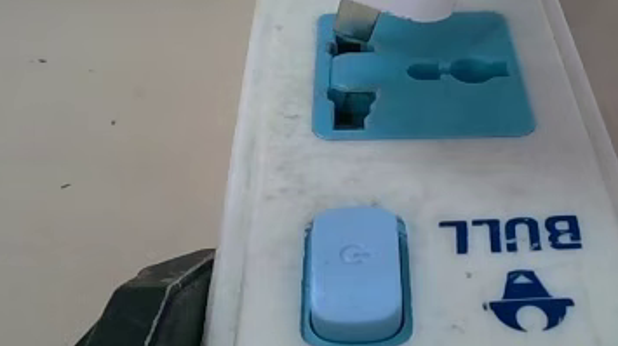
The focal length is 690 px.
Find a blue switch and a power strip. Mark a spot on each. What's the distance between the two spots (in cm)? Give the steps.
Blue switch: at (356, 286), depth ≈ 7.6 cm
Power strip: at (441, 338), depth ≈ 7.5 cm
Offset in the image plane ≈ 1.1 cm
Depth offset = 7.6 − 7.5 = 0.1 cm
Total distance = √(offset in the image plane² + depth offset²) = √(1.1² + 0.1²) = 1.1 cm
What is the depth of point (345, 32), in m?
0.109
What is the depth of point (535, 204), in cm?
8.6
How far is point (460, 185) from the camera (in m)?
0.088
